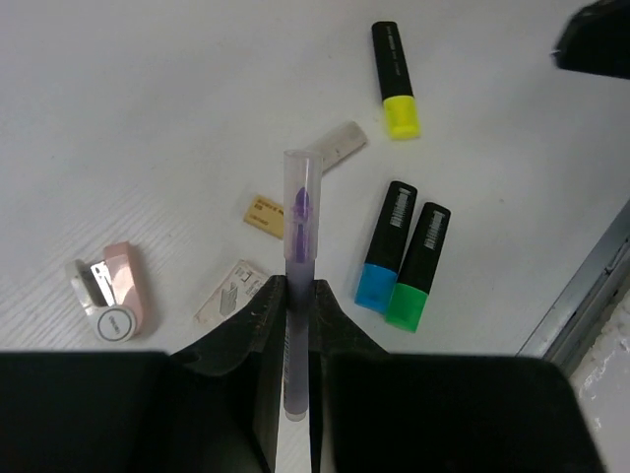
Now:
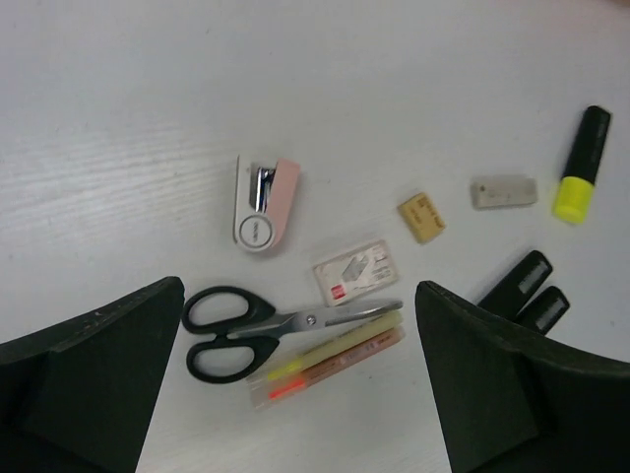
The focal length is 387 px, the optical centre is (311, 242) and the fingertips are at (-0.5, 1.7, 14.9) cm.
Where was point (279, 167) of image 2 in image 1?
[106, 256]
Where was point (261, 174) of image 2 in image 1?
[96, 272]
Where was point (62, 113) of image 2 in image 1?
out of view
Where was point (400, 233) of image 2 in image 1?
[259, 240]
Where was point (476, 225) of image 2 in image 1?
[328, 189]
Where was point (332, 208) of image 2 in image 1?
[184, 257]
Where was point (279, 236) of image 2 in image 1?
[139, 315]
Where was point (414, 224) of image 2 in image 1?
[264, 227]
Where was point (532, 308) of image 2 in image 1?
[416, 235]
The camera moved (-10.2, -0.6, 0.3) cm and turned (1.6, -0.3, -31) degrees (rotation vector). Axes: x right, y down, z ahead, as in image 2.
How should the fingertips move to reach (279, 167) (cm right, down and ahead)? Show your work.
Match in image 1: (106, 256)
Lens distortion: small
With the camera's turn undone = (106, 256) rotated by (-1.6, 0.3, 31) degrees = (128, 160)
Shift in x = 128 − 279 = -151 px
Pixels from centre = 128 − 311 = -183 px
Depth = (focal length × move right − pixels from centre × move ahead) ÷ shift = (387 × (-10.2) − (-183) × 0.3) ÷ (-151) = (-3947.4 − (-54.9)) ÷ (-151) = -3892.5 ÷ (-151) = 25.8 cm
Right of the camera = (x − centre x) × depth ÷ focal length = (279 − 311) × 25.8 ÷ 387 = -2.1 cm
Down from the camera = (y − centre y) × depth ÷ focal length = (167 − 242) × 25.8 ÷ 387 = -5.0 cm
From the fingertips = (right, down, depth) − fingertips = (-2.1, -5.0, 25.8) − (-0.5, 1.7, 14.9) = (-1.6, -6.7, 10.9) cm
Between the fingers? no
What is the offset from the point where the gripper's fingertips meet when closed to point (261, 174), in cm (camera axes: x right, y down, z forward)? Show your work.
Match in image 1: (96, 272)
Lens distortion: small
With the camera's turn undone = (96, 272) rotated by (-1.6, 0.3, 31) degrees = (111, 168)
Shift in x = 111 − 261 = -150 px
Pixels from centre = 111 − 311 = -200 px
Depth = (focal length × move right − pixels from centre × move ahead) ÷ shift = (387 × (-10.2) − (-200) × 0.3) ÷ (-150) = (-3947.4 − (-60)) ÷ (-150) = -3887.4 ÷ (-150) = 25.9 cm
Right of the camera = (x − centre x) × depth ÷ focal length = (261 − 311) × 25.9 ÷ 387 = -3.3 cm
Down from the camera = (y − centre y) × depth ÷ focal length = (174 − 242) × 25.9 ÷ 387 = -4.6 cm
From the fingertips = (right, down, depth) − fingertips = (-3.3, -4.6, 25.9) − (-0.5, 1.7, 14.9) = (-2.8, -6.3, 11.0) cm
Between the fingers? no
